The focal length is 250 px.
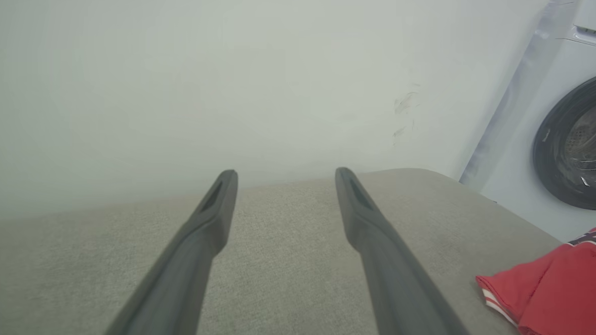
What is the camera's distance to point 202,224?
2.94 inches

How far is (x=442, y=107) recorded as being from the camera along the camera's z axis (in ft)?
2.584

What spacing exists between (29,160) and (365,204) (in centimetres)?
56.5

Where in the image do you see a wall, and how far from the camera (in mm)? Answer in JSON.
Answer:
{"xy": [228, 60], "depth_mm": 455}

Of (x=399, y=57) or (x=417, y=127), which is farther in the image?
(x=417, y=127)

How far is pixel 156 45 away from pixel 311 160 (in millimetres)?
418

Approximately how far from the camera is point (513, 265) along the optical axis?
1.046ft

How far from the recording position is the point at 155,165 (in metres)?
0.490

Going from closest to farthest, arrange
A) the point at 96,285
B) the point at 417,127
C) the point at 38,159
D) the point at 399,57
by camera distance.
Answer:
1. the point at 96,285
2. the point at 38,159
3. the point at 399,57
4. the point at 417,127

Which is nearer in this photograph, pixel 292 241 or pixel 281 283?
pixel 281 283

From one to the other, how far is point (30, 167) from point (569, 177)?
1.505 metres

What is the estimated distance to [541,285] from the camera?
247 millimetres

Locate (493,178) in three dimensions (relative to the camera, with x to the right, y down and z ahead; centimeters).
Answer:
(77.9, 4.3, 97.5)

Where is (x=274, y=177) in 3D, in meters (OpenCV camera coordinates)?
(-0.059, 0.024, 0.632)

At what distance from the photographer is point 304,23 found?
0.483 m

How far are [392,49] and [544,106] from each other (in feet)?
2.158

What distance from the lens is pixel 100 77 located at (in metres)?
0.385

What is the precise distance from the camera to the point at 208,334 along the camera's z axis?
18.9 centimetres

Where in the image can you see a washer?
[582, 136]
